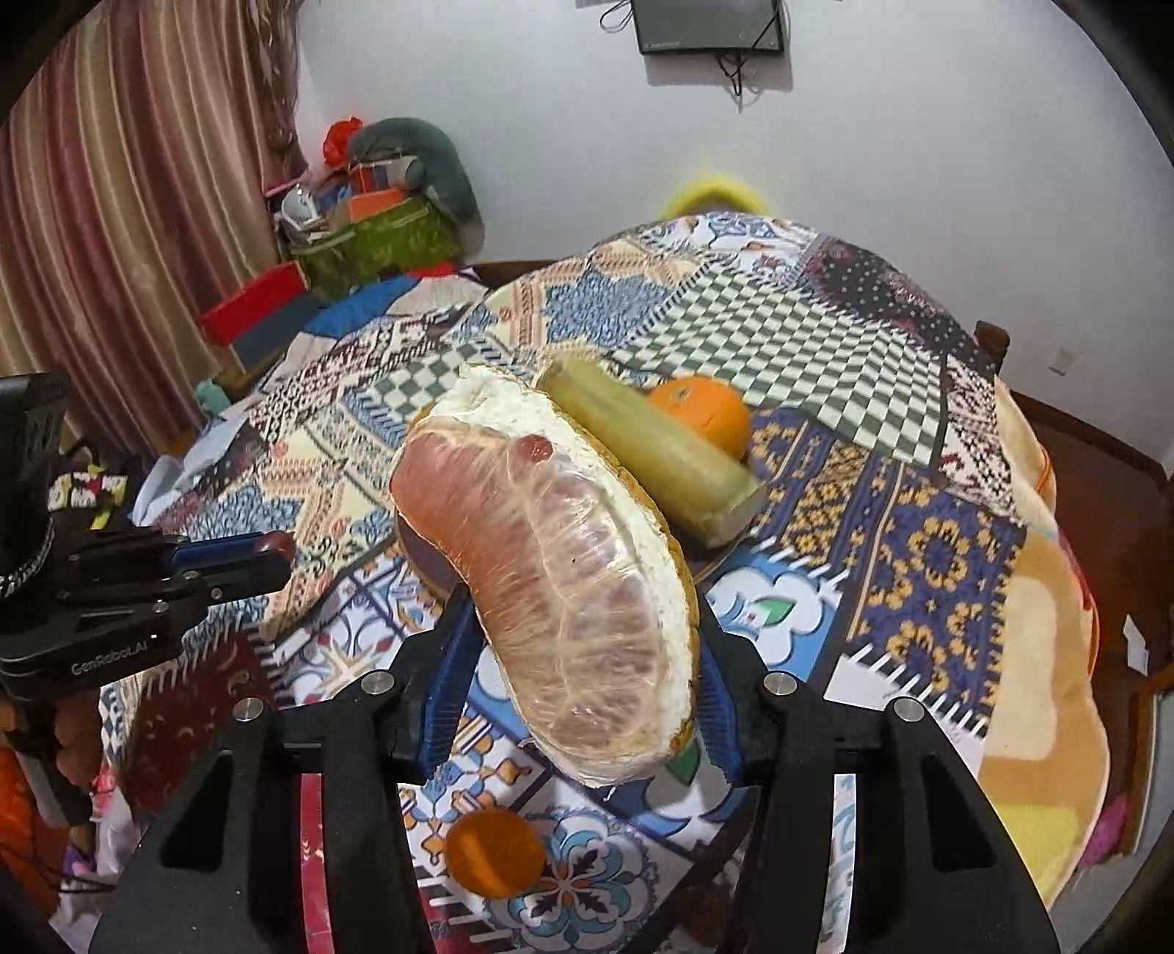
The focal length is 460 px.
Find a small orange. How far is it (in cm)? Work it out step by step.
Position in the image: (706, 405)
Endpoints: (671, 381), (751, 435)
Span in the image = √((751 - 671)² + (435 - 381)²) = 97 px
Actual span ≈ 4.9 cm
Depth = focal length × actual span / span in the image = 460 × 4.9 / 97 = 23.2 cm
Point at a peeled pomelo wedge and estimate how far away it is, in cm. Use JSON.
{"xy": [572, 564], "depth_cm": 9.6}
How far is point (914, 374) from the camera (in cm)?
29.5
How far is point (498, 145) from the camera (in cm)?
121.3
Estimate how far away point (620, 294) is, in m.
0.420
